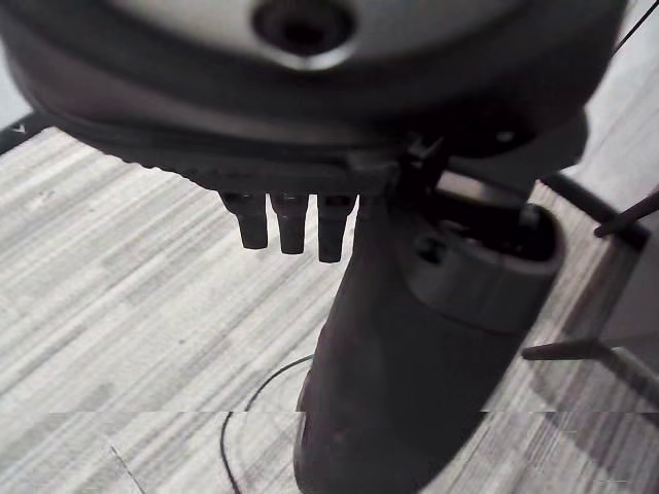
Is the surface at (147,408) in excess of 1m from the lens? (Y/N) N
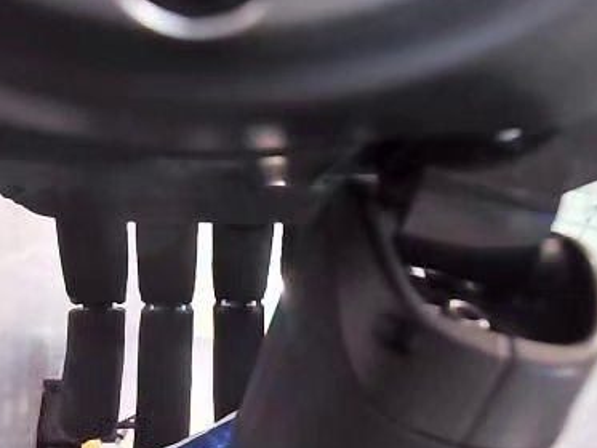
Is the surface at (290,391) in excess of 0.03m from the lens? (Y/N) Y
